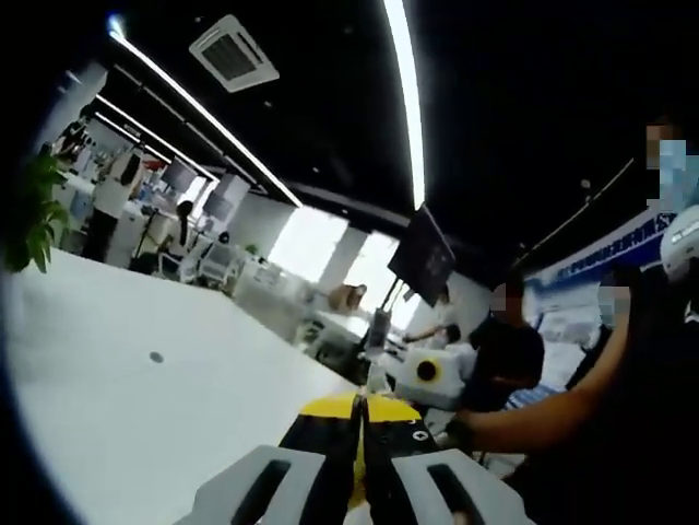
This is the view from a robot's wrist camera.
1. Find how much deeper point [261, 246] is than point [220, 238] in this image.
2.81 m
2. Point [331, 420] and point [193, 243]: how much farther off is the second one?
2.19 m
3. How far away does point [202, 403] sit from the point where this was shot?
0.36 m
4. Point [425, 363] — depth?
0.24 m
